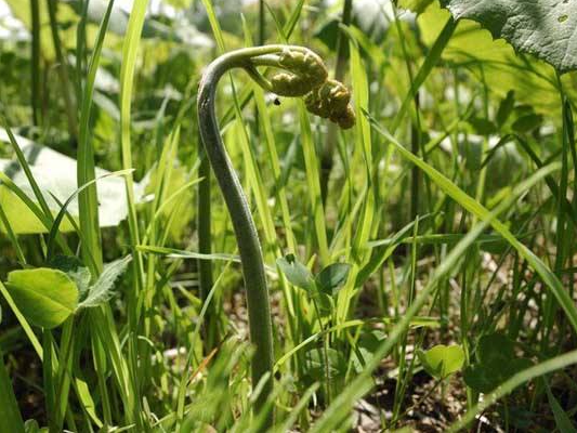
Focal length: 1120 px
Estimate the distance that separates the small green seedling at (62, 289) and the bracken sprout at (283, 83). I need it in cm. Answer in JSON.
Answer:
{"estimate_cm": 14.1}
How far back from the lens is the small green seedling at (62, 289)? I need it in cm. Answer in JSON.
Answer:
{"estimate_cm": 52.5}
